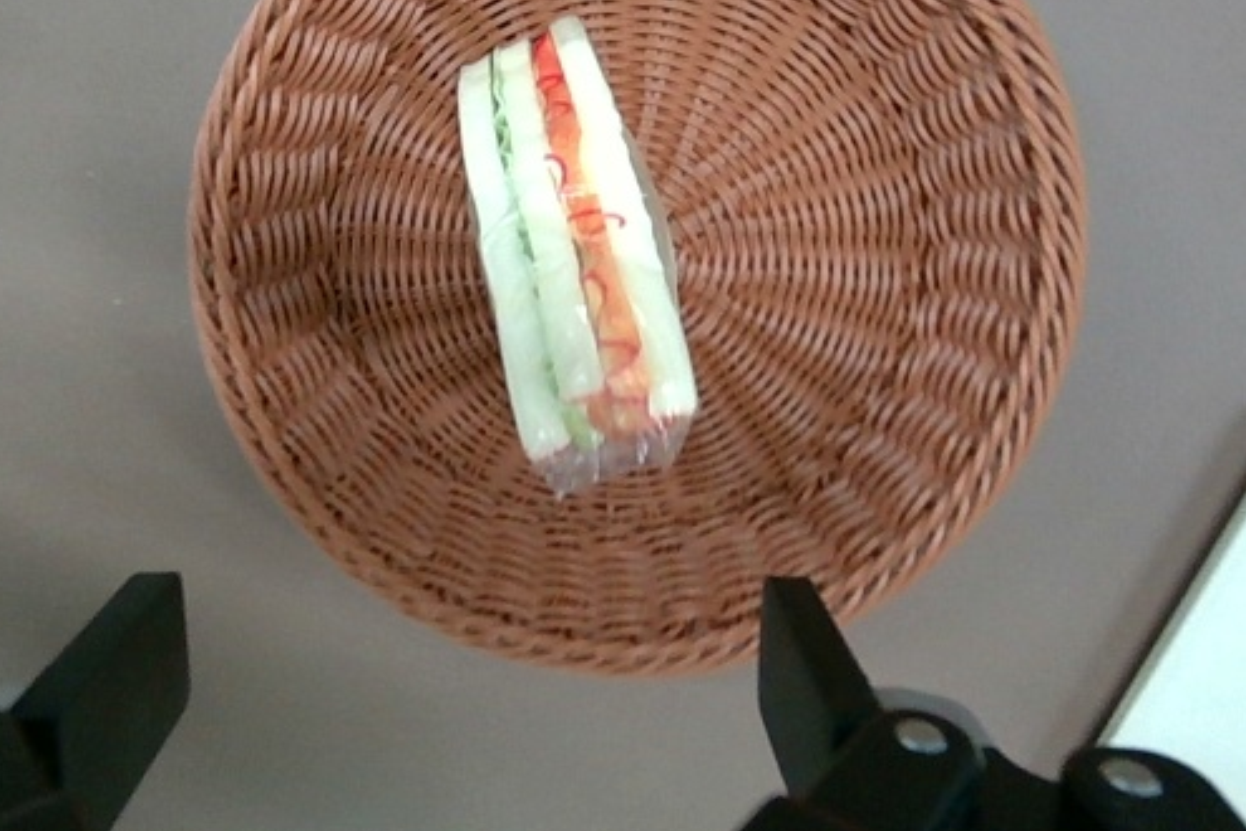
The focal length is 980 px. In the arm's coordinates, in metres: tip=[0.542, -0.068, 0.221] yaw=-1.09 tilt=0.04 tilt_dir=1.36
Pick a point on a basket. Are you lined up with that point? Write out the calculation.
Basket: pixel (887, 200)
Where the gripper would land: (513, 432)
Error right in the image ≈ 0.129 m
Error up in the image ≈ 0.051 m
Image right, in the arm's axes = (cos(yaw), sin(yaw)) = (cos(-1.09), sin(-1.09)) = (0.462, -0.887)
Image up, in the arm's axes = (-sin(yaw), cos(yaw)) = (0.887, 0.462)
Move = error right × image right + error up × image up = 0.129 × (0.462, -0.887) + 0.051 × (0.887, 0.462) = (0.105, -0.091) m
New position = tip + move = (0.542, -0.068) + (0.105, -0.091) = (0.647, -0.159) m
Length of the move = √(0.105² + (-0.091)²) = 0.139 m
Lined up (within 0.02 m)? 0.139 ≥ 0.02, so no
